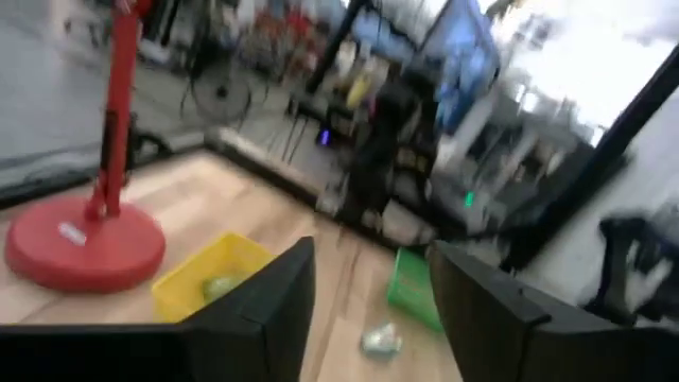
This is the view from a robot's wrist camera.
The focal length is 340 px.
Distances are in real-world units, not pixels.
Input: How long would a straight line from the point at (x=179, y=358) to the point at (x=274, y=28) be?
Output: The estimated distance from the point at (x=274, y=28) to the point at (x=179, y=358) is 4378 mm.
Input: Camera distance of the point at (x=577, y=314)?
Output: In camera coordinates, the point at (x=577, y=314) has a depth of 61 mm.
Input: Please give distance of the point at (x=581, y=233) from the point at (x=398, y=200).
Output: The distance of the point at (x=581, y=233) from the point at (x=398, y=200) is about 3092 mm.
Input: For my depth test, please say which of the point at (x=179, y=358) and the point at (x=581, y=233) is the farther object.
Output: Of the point at (x=179, y=358) and the point at (x=581, y=233), the one with the larger depth is the point at (x=581, y=233).
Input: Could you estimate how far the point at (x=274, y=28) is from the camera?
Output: The distance between the lens and the point at (x=274, y=28) is 3898 mm.
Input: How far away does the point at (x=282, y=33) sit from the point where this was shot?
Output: The estimated depth of the point at (x=282, y=33) from the camera is 3913 mm.
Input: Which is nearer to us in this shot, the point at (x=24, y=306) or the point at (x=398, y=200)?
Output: Between the point at (x=24, y=306) and the point at (x=398, y=200), the lens is nearest to the point at (x=24, y=306).
